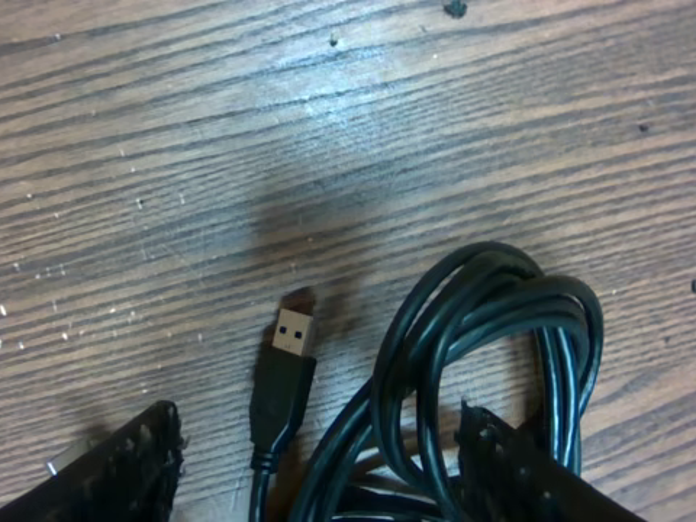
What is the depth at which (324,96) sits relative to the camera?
138mm

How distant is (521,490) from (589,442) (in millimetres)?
114

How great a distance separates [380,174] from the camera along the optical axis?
14.3 cm

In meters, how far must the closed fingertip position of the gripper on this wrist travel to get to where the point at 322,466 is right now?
0.040

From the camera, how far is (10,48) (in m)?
0.128

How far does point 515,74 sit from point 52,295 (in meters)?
0.154

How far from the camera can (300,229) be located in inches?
5.63

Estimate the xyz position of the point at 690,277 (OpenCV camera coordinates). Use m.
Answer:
(0.111, 0.005, 0.157)

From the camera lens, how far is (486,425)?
3.29 inches

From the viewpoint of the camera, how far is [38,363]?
14.1 cm

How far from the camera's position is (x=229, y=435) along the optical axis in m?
0.151

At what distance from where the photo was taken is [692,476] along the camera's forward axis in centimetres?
16.9

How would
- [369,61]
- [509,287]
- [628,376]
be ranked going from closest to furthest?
[509,287], [369,61], [628,376]

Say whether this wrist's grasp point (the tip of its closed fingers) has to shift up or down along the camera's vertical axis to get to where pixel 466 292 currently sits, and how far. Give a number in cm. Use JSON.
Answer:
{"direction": "up", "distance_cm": 2.7}

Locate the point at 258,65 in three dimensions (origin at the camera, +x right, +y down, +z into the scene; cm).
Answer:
(-2.6, -5.6, 13.5)

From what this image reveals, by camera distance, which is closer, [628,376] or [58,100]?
[58,100]

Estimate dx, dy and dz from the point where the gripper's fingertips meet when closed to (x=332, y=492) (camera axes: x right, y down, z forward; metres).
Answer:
(0.001, 0.032, 0.038)

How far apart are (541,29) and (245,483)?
0.555 feet

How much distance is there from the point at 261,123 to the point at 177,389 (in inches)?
3.40

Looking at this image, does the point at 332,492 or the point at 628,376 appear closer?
the point at 332,492

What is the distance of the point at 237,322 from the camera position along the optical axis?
0.145 m

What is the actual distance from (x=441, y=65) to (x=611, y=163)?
6.1 centimetres

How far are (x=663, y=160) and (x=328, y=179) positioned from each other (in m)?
0.105

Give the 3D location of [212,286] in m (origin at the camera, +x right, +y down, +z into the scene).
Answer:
(-0.042, 0.008, 0.143)

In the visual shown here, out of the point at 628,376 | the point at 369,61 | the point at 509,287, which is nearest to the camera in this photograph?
the point at 509,287

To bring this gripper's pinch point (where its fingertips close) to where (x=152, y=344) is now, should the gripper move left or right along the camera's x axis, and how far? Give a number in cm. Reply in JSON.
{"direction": "left", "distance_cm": 5.5}

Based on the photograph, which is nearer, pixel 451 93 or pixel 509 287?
pixel 509 287
